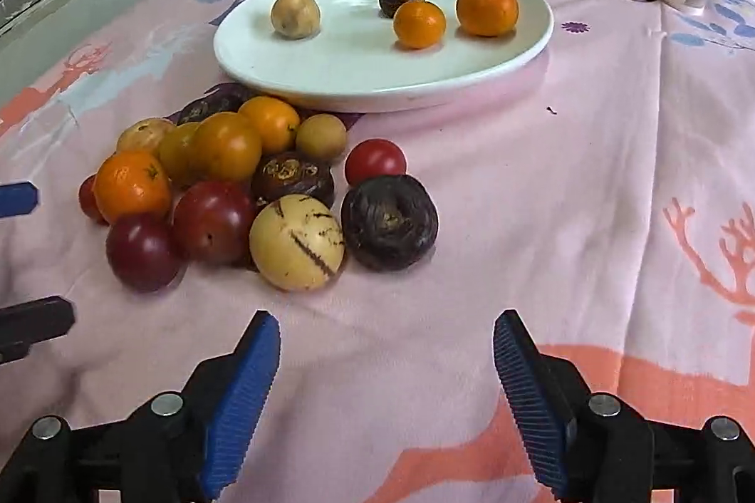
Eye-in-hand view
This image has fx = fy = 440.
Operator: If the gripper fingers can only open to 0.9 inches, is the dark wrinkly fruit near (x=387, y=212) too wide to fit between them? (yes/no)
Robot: Yes
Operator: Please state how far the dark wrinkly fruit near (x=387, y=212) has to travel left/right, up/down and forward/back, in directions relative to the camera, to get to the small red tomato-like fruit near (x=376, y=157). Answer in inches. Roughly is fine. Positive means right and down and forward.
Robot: [0, -1, 1]
